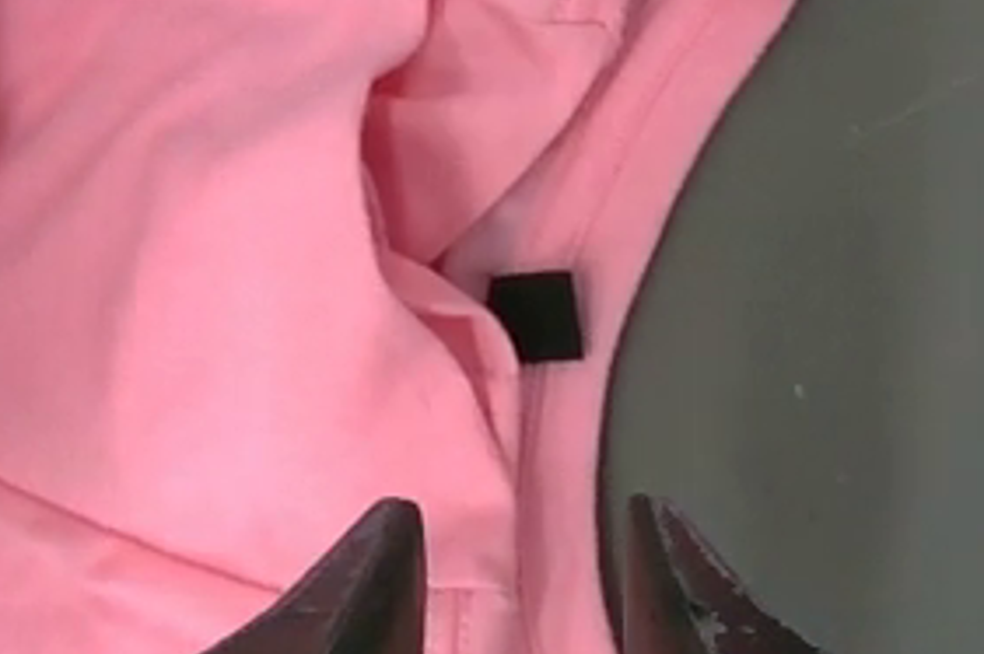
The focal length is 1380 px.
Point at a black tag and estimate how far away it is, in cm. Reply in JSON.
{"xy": [537, 302], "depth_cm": 23.7}
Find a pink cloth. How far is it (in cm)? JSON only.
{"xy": [117, 92], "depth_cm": 26.4}
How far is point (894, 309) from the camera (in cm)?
22.2
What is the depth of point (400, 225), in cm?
24.4
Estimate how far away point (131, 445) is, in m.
0.256
